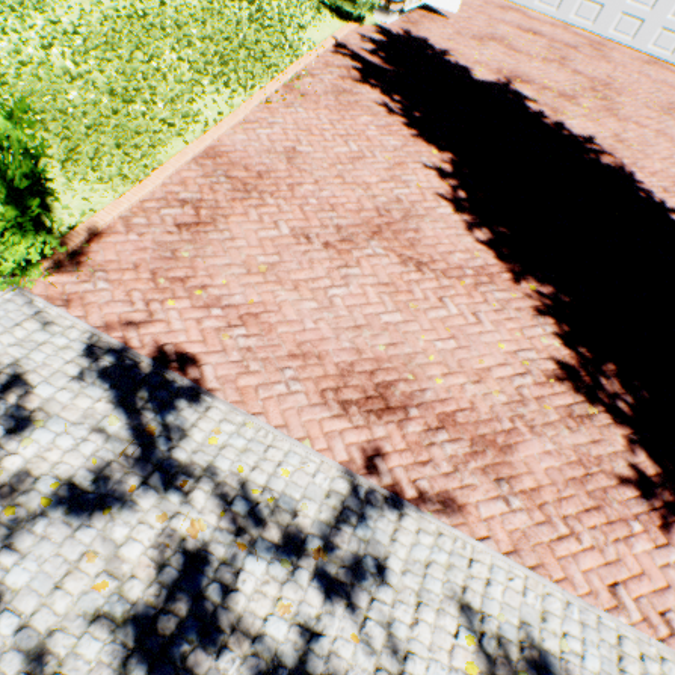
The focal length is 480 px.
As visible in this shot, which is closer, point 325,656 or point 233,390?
point 325,656

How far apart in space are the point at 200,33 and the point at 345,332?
7778 mm

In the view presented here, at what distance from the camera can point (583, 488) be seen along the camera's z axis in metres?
5.25

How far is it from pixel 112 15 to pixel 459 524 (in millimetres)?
10831

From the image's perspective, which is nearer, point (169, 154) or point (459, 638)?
point (459, 638)

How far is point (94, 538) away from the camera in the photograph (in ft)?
11.7

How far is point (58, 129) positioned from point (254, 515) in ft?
20.8

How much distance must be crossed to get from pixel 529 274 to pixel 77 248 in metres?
6.18

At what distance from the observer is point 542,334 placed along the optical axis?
660 centimetres

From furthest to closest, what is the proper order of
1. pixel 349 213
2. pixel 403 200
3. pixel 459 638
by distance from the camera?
pixel 403 200, pixel 349 213, pixel 459 638

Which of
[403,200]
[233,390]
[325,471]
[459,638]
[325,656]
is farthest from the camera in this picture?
[403,200]

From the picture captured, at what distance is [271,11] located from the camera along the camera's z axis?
10.8 meters

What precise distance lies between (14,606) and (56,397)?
1.77m

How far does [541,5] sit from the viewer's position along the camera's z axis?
18857 millimetres

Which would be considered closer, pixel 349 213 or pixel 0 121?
pixel 0 121

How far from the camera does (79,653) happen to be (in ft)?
10.1

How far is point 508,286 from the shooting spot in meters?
7.06

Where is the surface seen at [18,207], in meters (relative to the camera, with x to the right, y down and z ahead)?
(-3.13, -1.27, 4.58)

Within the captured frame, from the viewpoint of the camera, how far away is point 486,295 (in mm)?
6837

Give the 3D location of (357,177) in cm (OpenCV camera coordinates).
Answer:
(30, -257, 789)

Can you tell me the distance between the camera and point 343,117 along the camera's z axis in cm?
897

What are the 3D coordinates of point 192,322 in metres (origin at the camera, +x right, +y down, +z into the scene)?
(-1.65, -0.16, 5.40)

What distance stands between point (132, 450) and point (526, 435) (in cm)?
414
